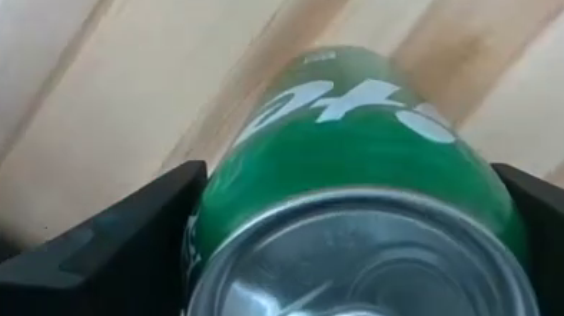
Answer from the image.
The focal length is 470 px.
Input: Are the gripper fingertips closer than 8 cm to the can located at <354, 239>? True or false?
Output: true
